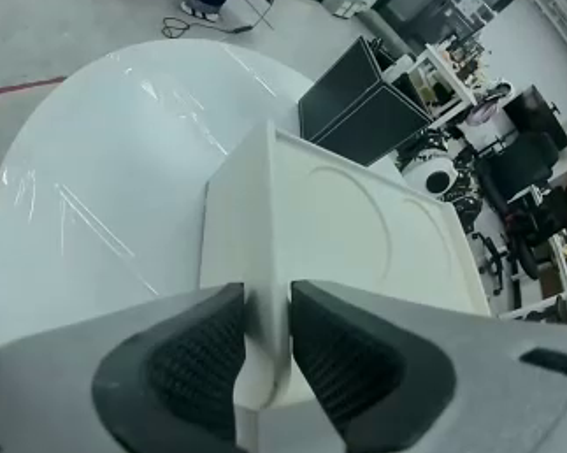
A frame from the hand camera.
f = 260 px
Checking: how far is the point at (x=318, y=27) from my camera right now? -> 98 inches
Work out how far the point at (x=474, y=130) is from the point at (x=97, y=81). -> 231 inches
Can you see whether the point at (x=474, y=130) or the point at (x=51, y=292) is farther from the camera? -> the point at (x=474, y=130)
Would you say the point at (x=483, y=220) is behind the point at (x=97, y=81), depth-wise, from the camera's view? -> yes
In this picture, how far from the camera is the point at (x=260, y=273)? -> 5 inches
Tell me how far into the scene the point at (x=423, y=269) sits, measured from the camera. -> 7 inches
